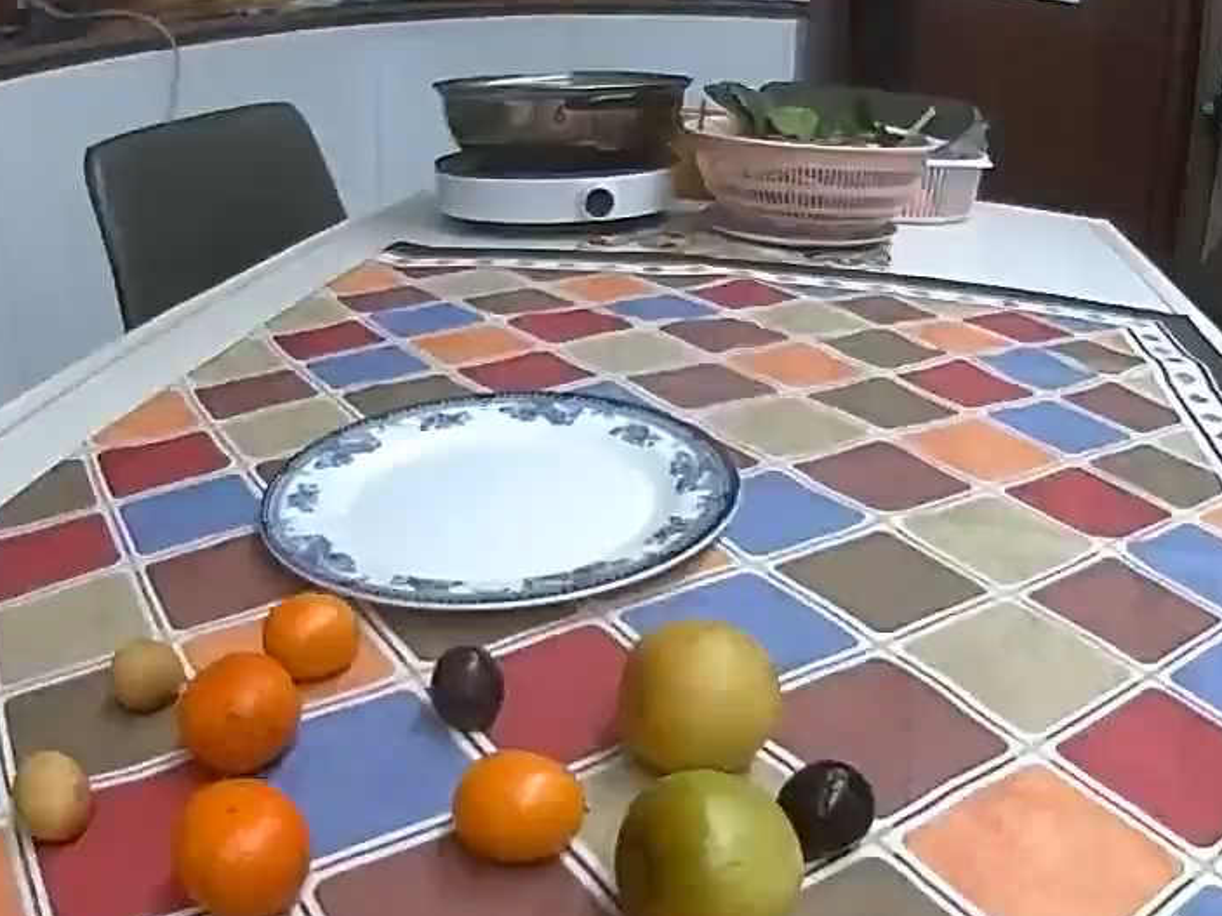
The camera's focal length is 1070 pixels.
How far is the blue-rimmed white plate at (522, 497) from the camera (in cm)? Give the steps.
True size ≈ 21.6 cm
Edge pixels: (259, 518), (737, 484)
Size in pixels = √((737 - 259)² + (518 - 484)²) = 479 px
Depth = focal length × true size / size in pixels = 1070 × 21.6 / 479 = 48.3 cm
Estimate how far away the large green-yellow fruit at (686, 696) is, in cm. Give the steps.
True size ≈ 4.7 cm
Edge pixels: (621, 696), (779, 696)
Size in pixels = 779 - 621 = 158 px
Depth = focal length × true size / size in pixels = 1070 × 4.7 / 158 = 31.8 cm
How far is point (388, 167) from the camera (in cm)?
214.7
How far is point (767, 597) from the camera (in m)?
0.431
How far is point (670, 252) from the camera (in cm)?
93.1
